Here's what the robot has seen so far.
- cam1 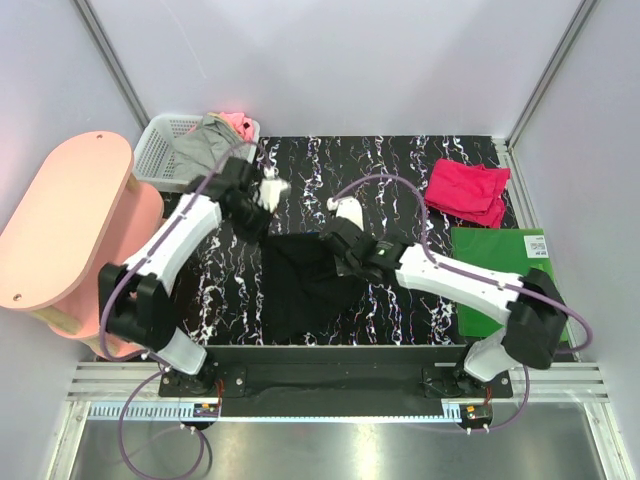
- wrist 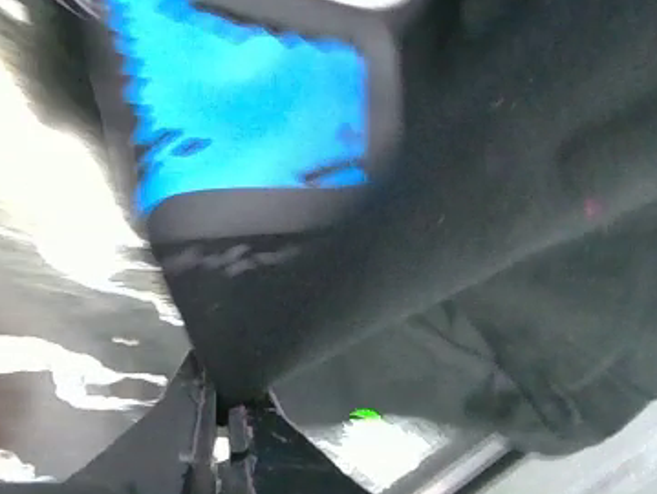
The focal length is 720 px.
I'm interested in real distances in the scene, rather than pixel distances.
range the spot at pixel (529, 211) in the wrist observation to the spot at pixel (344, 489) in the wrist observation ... 16.1 centimeters
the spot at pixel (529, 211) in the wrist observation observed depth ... 22.5 centimeters
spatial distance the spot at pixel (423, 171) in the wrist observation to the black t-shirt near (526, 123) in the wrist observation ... 3.4 centimeters
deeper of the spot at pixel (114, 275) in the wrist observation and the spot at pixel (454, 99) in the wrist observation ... The spot at pixel (114, 275) in the wrist observation
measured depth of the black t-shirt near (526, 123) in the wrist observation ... 21.8 centimeters
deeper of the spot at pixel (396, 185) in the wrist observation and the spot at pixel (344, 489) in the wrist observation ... The spot at pixel (396, 185) in the wrist observation
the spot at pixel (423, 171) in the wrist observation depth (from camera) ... 21.0 centimeters
